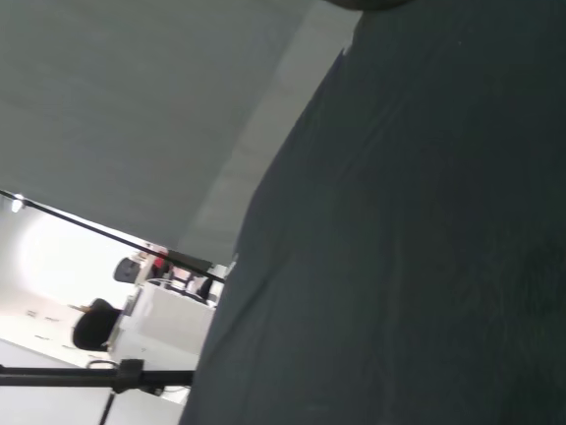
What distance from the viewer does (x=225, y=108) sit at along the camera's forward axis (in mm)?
1869

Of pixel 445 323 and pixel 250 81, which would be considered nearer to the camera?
pixel 445 323

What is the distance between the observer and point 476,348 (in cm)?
22.7

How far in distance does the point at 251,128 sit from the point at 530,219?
5.646ft

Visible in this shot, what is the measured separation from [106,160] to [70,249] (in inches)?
183.97

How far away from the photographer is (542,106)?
0.837 ft

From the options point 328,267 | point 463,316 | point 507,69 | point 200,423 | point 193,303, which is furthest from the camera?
point 193,303

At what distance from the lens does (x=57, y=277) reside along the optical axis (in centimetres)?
634.5

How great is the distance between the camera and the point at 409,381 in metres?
0.262

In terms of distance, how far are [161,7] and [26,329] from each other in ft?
17.661

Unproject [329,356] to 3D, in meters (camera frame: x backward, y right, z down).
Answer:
(-0.361, 0.028, 0.087)

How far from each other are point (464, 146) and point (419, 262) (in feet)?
0.215

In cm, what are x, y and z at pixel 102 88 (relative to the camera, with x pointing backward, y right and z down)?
(-186.0, -55.1, -38.2)

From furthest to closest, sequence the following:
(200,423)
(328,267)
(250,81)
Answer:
1. (250,81)
2. (200,423)
3. (328,267)

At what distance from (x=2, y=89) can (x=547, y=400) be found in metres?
2.018

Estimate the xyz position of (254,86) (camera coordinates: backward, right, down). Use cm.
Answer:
(-180.0, -8.4, -38.0)

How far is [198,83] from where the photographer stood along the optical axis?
71.27 inches

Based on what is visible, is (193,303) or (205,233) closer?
(205,233)

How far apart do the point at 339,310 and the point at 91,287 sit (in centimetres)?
641.6

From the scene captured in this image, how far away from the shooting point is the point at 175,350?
255.1cm

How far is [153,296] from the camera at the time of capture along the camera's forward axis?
2.600 m

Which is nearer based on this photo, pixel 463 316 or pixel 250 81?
pixel 463 316

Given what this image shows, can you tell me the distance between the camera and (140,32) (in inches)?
67.41
